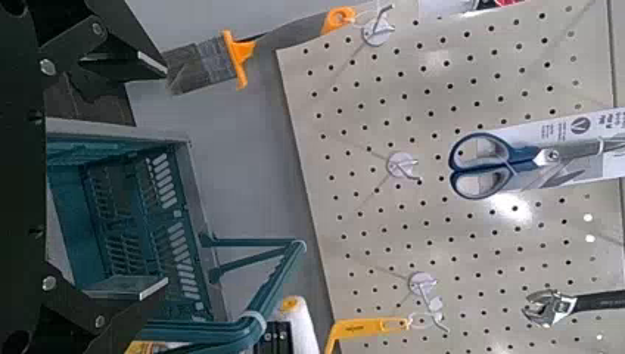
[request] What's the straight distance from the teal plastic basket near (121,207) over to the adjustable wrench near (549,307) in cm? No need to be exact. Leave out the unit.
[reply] 51
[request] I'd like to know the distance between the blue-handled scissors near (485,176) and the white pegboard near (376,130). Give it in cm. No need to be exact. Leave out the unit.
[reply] 15
